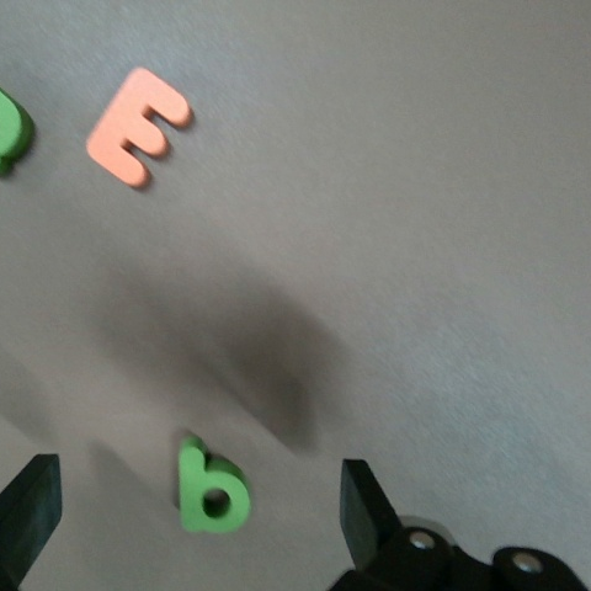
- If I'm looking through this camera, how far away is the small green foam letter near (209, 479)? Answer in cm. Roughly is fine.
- Approximately 16 centimetres
